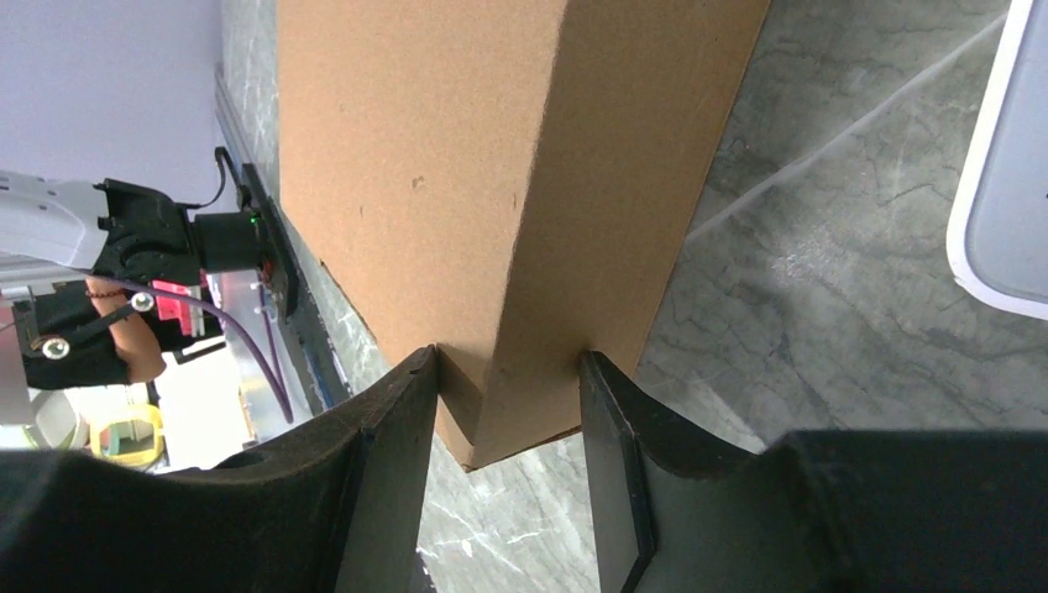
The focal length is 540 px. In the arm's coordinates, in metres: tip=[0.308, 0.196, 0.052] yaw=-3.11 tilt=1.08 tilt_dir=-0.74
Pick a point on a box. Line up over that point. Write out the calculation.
Box: at (499, 126)
Going straight down, the gripper lands at: (624, 334)
Gap right in the image ≈ 0.021 m (as if seen from straight overhead; perspective puts the point's pixel left of the landing spot)
Gap up in the image ≈ 0.060 m
Image right, in the arm's axes = (cos(yaw), sin(yaw)) = (cos(-3.11), sin(-3.11)) = (-1.000, -0.032)
Image up, in the arm's axes = (-sin(yaw), cos(yaw)) = (0.032, -1.000)
Move = gap right · image right + gap up · image up = 0.021 · (-1.000, -0.032) + 0.060 · (0.032, -1.000) = (-0.019, -0.061) m
New position = tip + move = (0.308, 0.196) + (-0.019, -0.061) = (0.289, 0.135) m
Distance to move = √((-0.019)² + (-0.061)²) = 0.064 m
Lined up already (within 0.02 m)? 0.064 ≥ 0.02, so no
